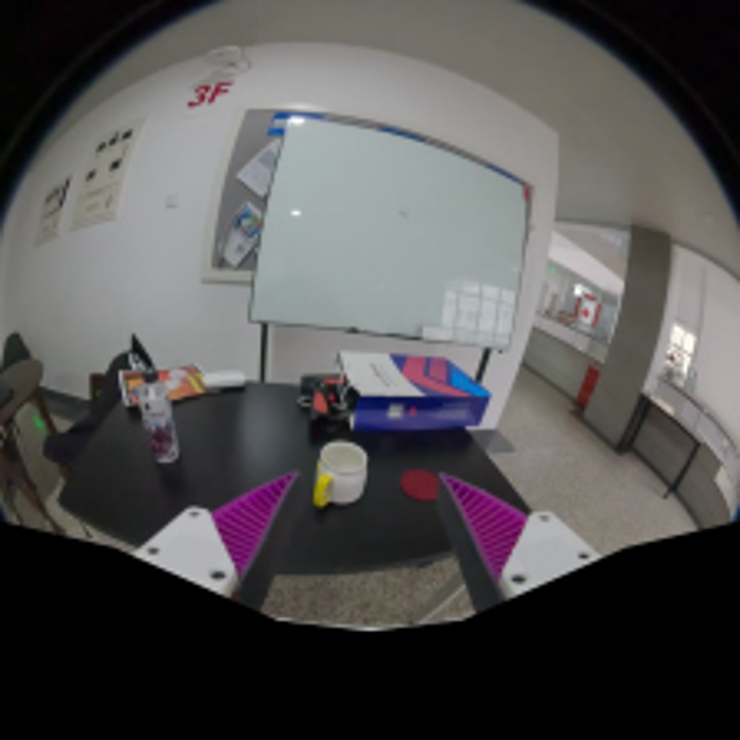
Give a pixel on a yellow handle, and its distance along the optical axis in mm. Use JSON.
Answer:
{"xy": [322, 490], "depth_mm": 430}

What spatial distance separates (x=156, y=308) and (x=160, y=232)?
1.453 feet

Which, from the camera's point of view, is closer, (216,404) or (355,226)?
(216,404)

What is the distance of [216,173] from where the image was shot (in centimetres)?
106.1

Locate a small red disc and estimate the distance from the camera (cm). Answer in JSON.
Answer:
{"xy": [421, 487], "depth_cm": 55.1}

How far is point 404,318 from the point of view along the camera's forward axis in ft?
3.870

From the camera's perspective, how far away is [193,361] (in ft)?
4.836

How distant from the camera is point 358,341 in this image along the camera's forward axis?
5.296 feet

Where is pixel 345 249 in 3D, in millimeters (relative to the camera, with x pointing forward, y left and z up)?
(1045, 97, 460)

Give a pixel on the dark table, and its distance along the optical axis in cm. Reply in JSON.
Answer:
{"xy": [199, 464], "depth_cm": 47.6}

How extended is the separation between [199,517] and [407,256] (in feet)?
3.811

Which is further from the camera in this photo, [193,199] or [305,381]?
[193,199]

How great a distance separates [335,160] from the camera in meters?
0.920

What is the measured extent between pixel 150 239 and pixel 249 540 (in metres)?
1.758

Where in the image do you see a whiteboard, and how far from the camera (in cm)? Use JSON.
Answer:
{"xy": [391, 226], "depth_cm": 105.4}

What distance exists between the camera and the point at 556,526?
82 mm

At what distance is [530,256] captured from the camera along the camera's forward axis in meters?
1.628

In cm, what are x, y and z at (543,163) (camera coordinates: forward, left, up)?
(135.0, -123.4, 146.7)

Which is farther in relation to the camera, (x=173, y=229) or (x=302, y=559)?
(x=173, y=229)

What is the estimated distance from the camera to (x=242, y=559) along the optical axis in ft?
0.244

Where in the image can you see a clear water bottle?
(153, 421)

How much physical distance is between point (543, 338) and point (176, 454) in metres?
5.128
